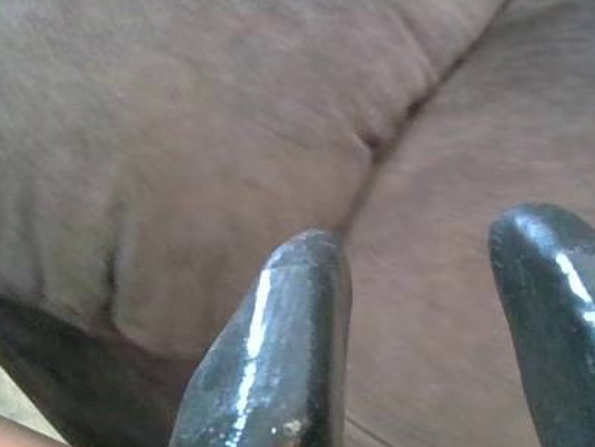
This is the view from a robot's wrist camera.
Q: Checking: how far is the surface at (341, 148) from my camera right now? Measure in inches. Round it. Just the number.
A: 10
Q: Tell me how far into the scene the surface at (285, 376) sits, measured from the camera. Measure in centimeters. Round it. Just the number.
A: 6
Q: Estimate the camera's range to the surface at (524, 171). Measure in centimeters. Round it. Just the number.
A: 29
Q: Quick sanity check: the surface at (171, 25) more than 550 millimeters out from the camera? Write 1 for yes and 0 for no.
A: 0
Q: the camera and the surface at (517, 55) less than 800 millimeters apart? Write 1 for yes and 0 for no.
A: 1
